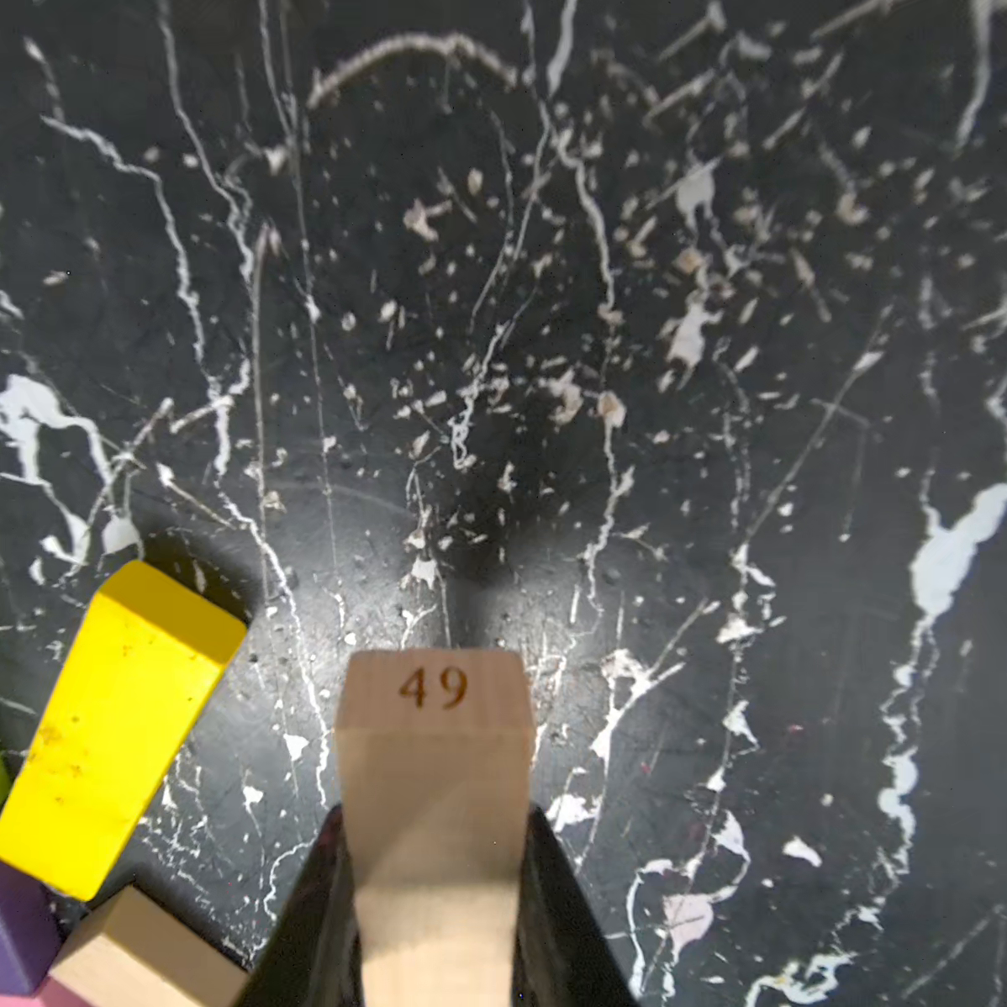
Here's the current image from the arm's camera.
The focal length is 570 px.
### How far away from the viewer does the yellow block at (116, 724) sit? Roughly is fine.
Depth: 13 cm.

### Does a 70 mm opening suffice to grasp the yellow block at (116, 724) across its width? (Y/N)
Y

